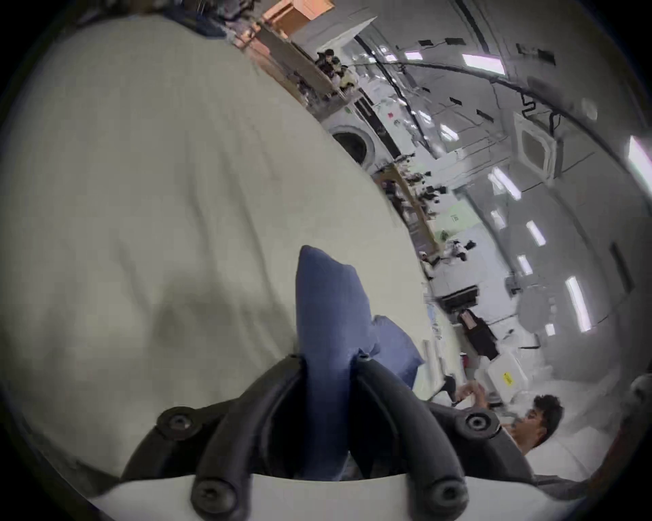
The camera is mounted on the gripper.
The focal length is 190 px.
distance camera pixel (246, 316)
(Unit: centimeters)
17.7

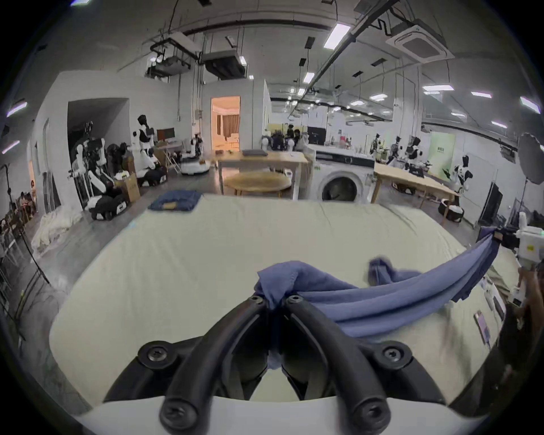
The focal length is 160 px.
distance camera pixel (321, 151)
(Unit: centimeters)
119.9

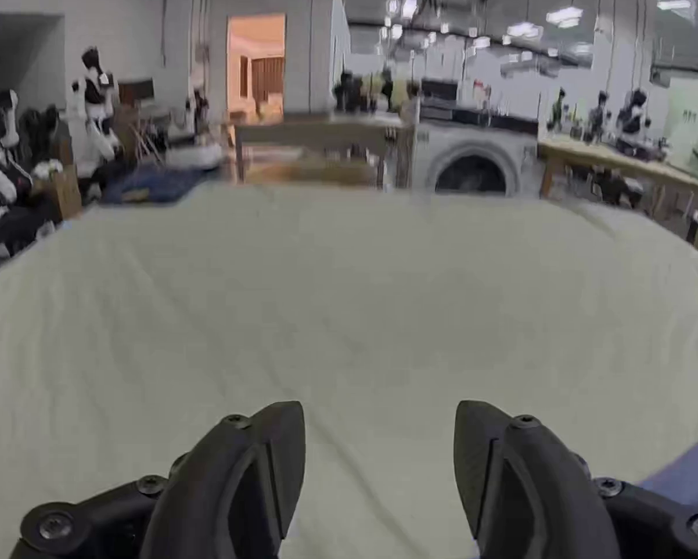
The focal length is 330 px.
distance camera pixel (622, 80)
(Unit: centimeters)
398.2

